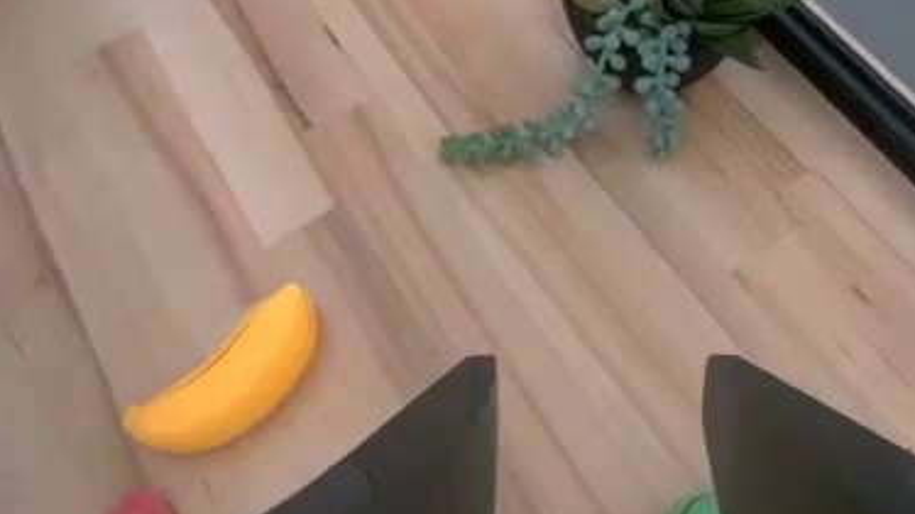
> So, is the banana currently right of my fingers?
No.
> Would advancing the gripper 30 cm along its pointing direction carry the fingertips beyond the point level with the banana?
Yes.
